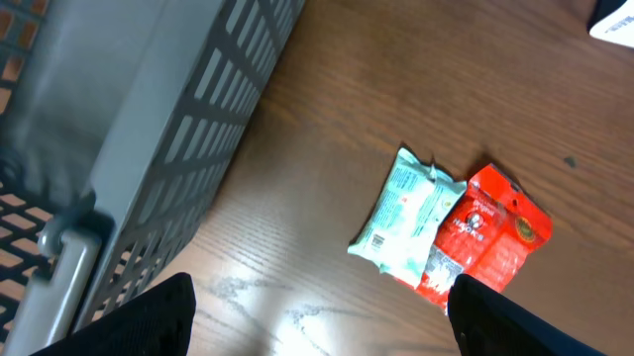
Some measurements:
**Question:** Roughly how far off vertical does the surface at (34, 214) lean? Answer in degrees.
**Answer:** 1

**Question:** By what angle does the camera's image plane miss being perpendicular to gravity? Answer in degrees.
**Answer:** 5

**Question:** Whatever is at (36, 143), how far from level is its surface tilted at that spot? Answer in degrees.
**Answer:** 3

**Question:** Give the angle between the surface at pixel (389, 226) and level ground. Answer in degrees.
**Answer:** 10

